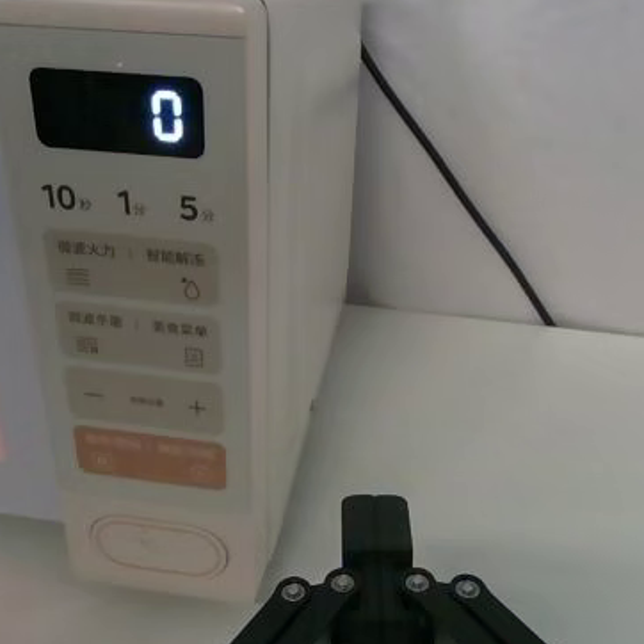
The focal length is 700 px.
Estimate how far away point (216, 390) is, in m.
0.25
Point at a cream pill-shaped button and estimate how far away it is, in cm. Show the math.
Location: (155, 541)
Edges: (89, 533), (226, 560)
Size in pixels = √((226 − 89)² + (560 − 533)²) = 140 px
Actual size ≈ 5.8 cm
Distance = focal length × actual size / size in pixels = 700 × 5.8 / 140 = 29.0 cm
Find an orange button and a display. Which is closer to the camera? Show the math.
Orange button: at (152, 459), depth ≈ 26.5 cm
Display: at (118, 114), depth ≈ 20.7 cm
Comparison: 20.7 < 26.5
Closer: display
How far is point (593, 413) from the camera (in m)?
0.46
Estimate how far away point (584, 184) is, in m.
0.50
